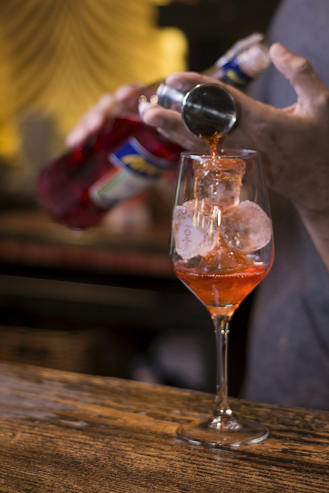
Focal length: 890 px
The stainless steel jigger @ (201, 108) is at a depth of 0.66m.
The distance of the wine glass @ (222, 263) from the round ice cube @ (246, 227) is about 0.03m.
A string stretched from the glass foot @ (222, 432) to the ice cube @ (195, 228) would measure 0.16m.
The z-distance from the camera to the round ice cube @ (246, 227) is 0.65m.
